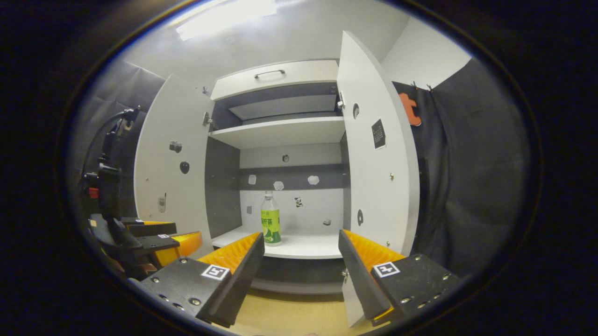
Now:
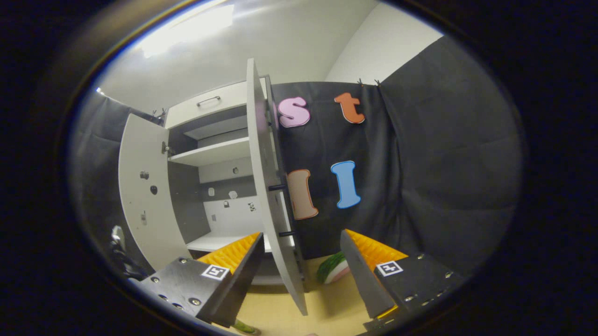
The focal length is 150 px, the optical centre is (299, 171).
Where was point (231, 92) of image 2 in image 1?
[298, 68]
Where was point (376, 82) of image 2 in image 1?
[428, 87]
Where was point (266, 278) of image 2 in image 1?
[295, 285]
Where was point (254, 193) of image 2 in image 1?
[304, 186]
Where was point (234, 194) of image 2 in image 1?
[280, 185]
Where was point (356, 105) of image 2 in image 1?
[413, 107]
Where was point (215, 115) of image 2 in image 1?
[276, 89]
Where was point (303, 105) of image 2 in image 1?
hidden
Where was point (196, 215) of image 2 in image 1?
[228, 205]
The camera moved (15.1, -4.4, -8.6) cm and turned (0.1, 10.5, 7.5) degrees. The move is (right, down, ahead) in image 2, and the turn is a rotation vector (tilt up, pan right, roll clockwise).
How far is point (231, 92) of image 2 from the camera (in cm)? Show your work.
Same point in image 1: (298, 68)
Lens distortion: too large to triangulate
Depth by eye ≈ 51.2 cm
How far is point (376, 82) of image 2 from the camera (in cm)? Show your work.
Same point in image 1: (428, 87)
Lens distortion: too large to triangulate
Depth by eye ≈ 91.6 cm
